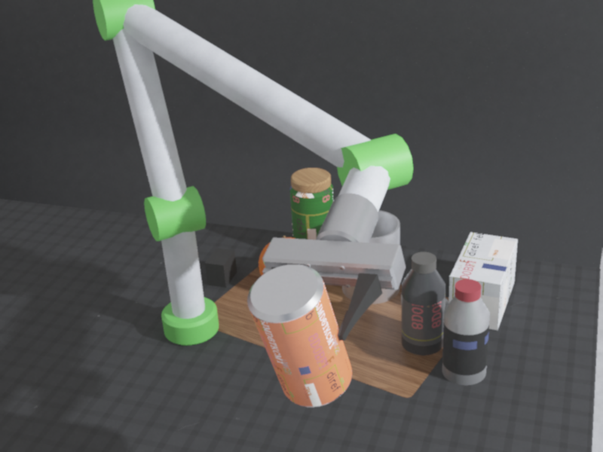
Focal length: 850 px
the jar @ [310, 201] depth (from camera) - 123.9 cm
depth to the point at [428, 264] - 103.5 cm
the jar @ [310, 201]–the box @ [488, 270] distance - 27.8 cm
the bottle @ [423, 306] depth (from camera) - 105.0 cm
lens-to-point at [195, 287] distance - 110.9 cm
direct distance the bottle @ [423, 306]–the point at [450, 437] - 16.7 cm
